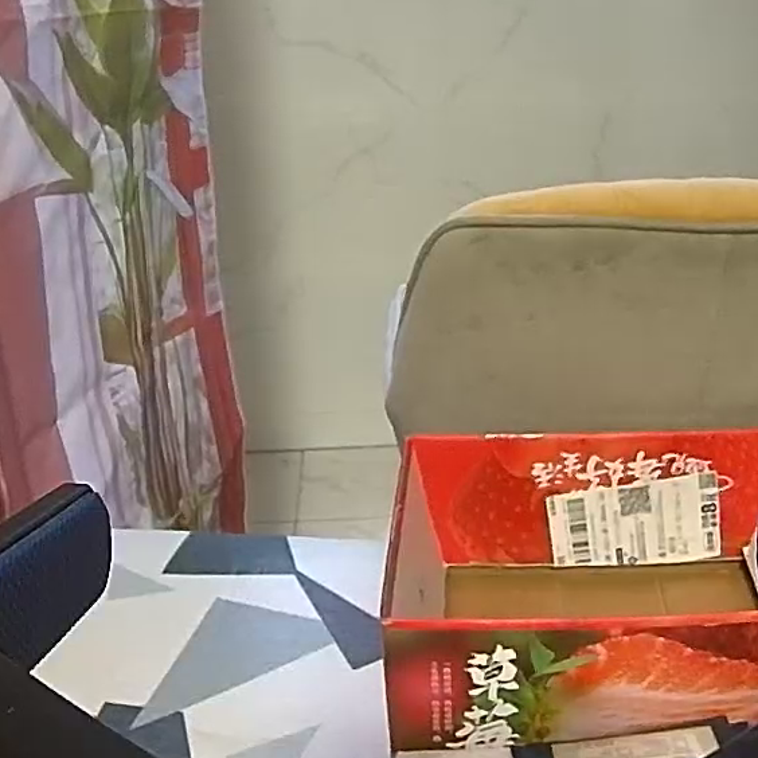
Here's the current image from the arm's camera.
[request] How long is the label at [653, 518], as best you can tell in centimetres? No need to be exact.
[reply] 13 cm
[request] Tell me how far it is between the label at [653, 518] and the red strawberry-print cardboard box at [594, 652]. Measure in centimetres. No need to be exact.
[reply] 23 cm
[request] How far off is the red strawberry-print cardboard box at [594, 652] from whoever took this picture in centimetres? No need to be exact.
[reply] 52 cm
